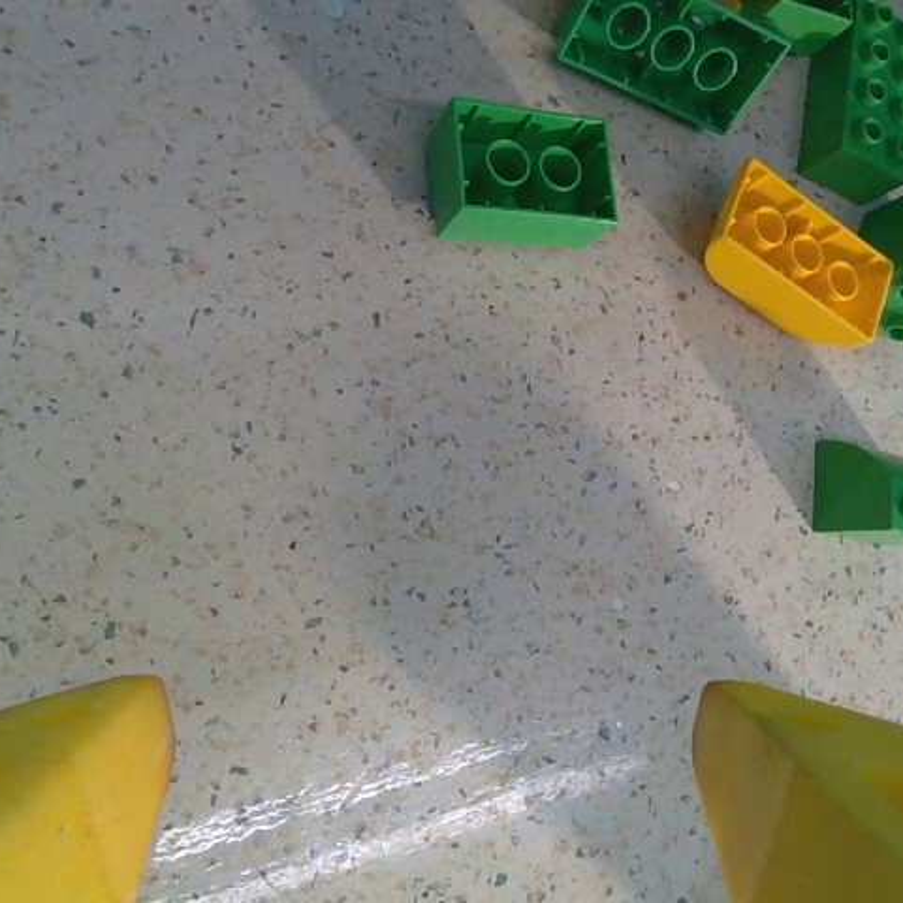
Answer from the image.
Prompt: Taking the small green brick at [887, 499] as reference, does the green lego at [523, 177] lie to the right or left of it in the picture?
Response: left

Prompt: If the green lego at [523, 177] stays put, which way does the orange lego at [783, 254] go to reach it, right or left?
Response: left

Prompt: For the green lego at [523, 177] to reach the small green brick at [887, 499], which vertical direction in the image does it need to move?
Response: down

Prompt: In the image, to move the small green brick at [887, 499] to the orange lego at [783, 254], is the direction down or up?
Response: up

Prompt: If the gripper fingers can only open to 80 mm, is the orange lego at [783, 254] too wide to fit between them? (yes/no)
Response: no

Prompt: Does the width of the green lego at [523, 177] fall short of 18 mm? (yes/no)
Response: no

